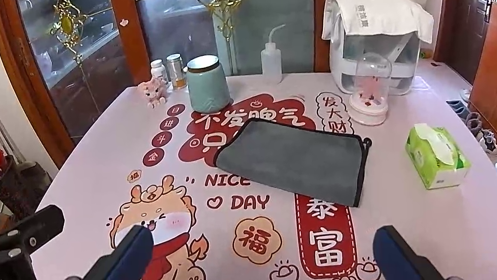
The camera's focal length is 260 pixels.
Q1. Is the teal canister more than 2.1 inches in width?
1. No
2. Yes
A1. 2

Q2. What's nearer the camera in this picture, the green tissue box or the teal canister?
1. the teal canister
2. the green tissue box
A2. 2

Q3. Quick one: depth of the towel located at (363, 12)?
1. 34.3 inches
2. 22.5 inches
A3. 2

